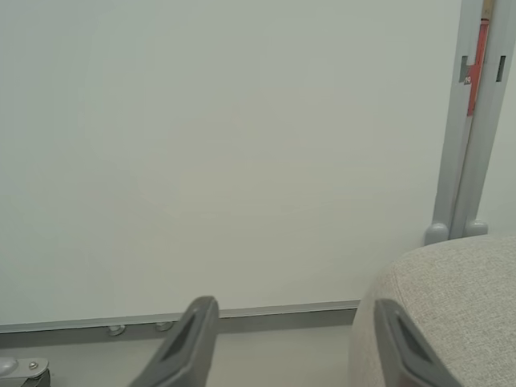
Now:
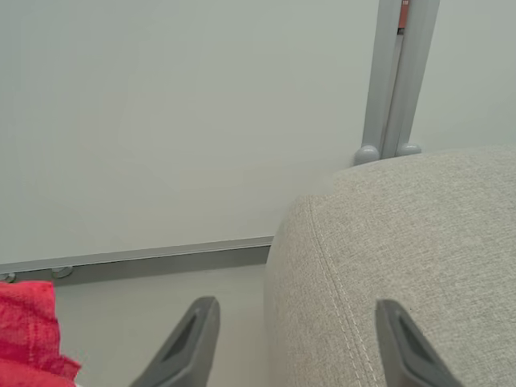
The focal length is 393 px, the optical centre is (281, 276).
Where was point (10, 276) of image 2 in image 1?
[121, 328]
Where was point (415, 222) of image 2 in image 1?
[487, 292]
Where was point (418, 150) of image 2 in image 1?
[486, 228]
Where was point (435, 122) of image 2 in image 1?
[501, 201]
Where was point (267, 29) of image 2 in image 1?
[351, 131]
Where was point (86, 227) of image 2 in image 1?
[189, 288]
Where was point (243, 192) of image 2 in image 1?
[323, 261]
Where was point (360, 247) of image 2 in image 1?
[441, 312]
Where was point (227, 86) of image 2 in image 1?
[316, 175]
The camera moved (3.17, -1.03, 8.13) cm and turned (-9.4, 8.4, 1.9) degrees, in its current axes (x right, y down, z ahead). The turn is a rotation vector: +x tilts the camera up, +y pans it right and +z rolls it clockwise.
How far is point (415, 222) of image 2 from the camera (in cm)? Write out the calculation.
Same point in image 1: (487, 292)
Lens distortion: small
Without the rotation = (487, 292) rotated by (9.4, -8.4, -1.9) degrees = (419, 223)
Parallax in x = 419 - 415 = 4 px, too small to triangulate
Depth: about 27.5 cm
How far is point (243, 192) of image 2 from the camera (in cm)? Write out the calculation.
Same point in image 1: (323, 261)
Lens distortion: small
Without the rotation = (323, 261) rotated by (9.4, -8.4, -1.9) degrees = (264, 195)
Parallax in x = 264 - 243 = 21 px
Pixels from centre = 264 - 281 = -17 px
Depth = (focal length * move right - pixels from centre * move ahead) / parallax = (393 * 3.17 - (-17) * 8.13) / 21 = (1245.81 - (-138.21)) / 21 = 1384.02 / 21 = 65.9 cm
